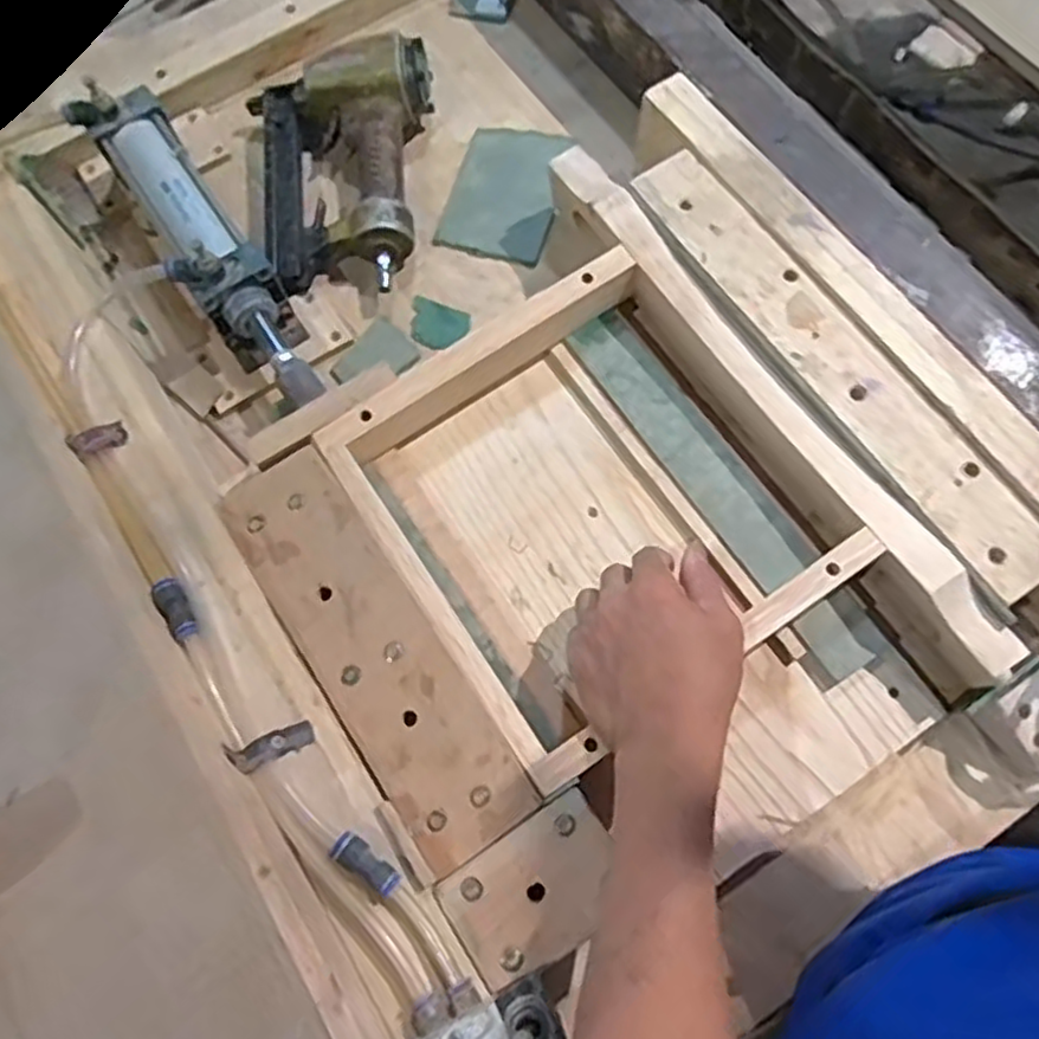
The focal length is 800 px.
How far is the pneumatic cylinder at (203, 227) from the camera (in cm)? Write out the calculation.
Edges: (86, 80), (308, 402)
True size ≈ 31.0 cm
Size in the image = sqrt((308 - 86)^2 + (402 - 80)^2) = 391 px
Depth = focal length * true size / size in the image = 800 * 31.0 / 391 = 63.4 cm
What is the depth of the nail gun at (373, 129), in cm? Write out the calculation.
Edges: (382, 33), (383, 291)
True size ≈ 21.9 cm
Size in the image = sqrt((383 - 382)^2 + (291 - 33)^2) = 258 px
Depth = focal length * true size / size in the image = 800 * 21.9 / 258 = 67.9 cm
